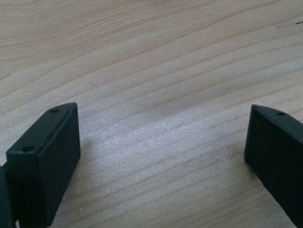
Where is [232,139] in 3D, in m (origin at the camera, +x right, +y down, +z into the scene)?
(0.034, 0.011, 0.113)

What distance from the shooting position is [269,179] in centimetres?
8.2

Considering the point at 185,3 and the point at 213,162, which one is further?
the point at 185,3

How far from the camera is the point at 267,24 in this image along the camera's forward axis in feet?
0.476

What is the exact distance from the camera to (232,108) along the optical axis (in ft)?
0.392

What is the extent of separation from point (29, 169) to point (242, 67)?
10.8cm

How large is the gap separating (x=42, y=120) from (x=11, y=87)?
54mm

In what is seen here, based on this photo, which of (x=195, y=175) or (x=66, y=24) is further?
(x=66, y=24)

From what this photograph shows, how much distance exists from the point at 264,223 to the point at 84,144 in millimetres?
75

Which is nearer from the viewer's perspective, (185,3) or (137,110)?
(137,110)

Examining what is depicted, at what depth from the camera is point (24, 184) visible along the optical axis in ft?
0.207

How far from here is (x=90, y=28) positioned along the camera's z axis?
138 millimetres

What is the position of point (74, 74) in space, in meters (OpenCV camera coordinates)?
(-0.037, -0.019, 0.124)

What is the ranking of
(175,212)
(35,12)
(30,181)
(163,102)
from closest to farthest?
(30,181), (175,212), (163,102), (35,12)

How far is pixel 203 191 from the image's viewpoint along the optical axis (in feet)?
0.335

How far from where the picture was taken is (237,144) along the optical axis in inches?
4.39

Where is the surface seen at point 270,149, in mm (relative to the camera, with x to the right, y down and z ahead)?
(35, 10, 79)

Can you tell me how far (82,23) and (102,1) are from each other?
20 millimetres

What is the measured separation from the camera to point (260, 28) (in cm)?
14.4

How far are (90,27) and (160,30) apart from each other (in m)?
0.038

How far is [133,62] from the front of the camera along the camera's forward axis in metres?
0.129

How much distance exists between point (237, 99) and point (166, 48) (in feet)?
0.142

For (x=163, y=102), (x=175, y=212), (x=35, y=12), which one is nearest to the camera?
(x=175, y=212)
